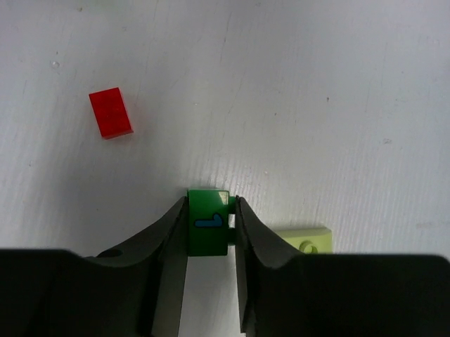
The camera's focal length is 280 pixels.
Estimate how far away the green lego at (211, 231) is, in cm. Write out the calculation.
Physical size ≈ 3.1 cm
Opposite edges: (211, 189), (211, 255)
Size in pixels = 255 − 189 = 66 px
Distance from the camera = focal length × physical size / size in pixels = 280 × 3.1 / 66 = 13.2 cm
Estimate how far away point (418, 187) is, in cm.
19.0
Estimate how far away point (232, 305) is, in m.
0.162
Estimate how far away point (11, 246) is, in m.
0.140
